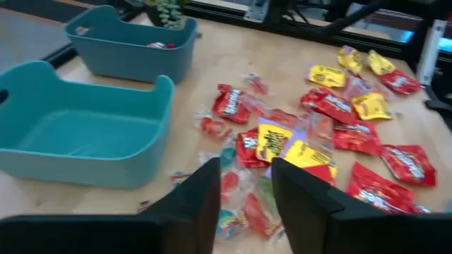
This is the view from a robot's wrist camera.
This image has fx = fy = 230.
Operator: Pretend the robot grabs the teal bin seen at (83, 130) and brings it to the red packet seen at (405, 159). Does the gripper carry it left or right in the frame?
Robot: right
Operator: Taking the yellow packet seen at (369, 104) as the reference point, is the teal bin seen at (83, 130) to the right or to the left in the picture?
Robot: left
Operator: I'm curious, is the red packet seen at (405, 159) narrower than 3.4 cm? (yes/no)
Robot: No
